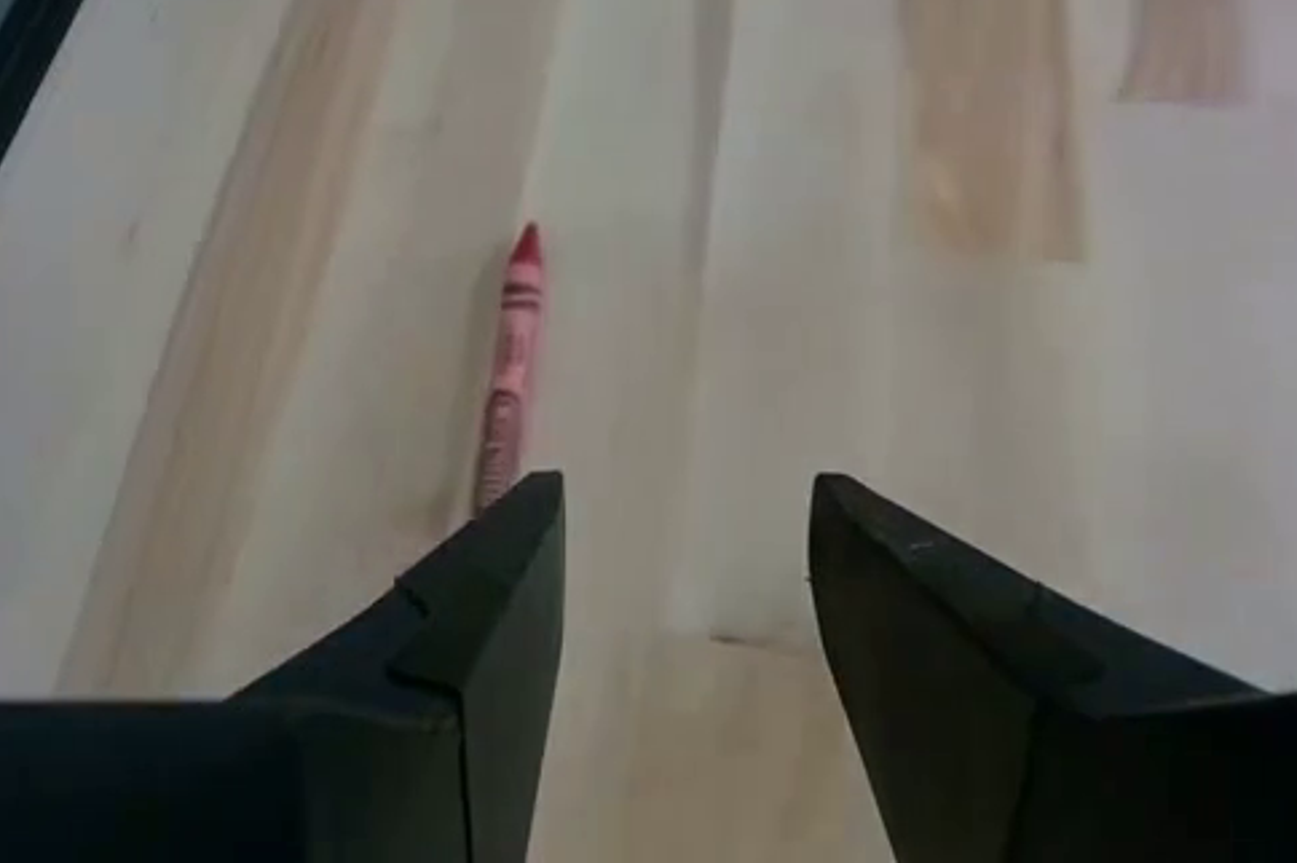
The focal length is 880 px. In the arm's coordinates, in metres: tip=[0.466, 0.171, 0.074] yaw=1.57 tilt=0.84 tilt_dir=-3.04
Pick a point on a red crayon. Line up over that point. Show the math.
Red crayon: at (526, 272)
Spot straight below the gripper: (713, 630)
Error right in the image ≈ -0.038 m
Error up in the image ≈ 0.077 m
Image right, in the arm's axes = (cos(yaw), sin(yaw)) = (cos(1.57), sin(1.57)) = (0.001, 1.000)
Image up, in the arm's axes = (-sin(yaw), cos(yaw)) = (-1.000, 0.001)
Move = error right × image right + error up × image up = -0.038 × (0.001, 1.000) + 0.077 × (-1.000, 0.001) = (-0.077, -0.038) m
Goal = tip + move = (0.466, 0.171) + (-0.077, -0.038) = (0.389, 0.133) m
Distance to move = √((-0.077)² + (-0.038)²) = 0.086 m
Lined up already (within 0.02 m)? 0.086 ≥ 0.02, so no
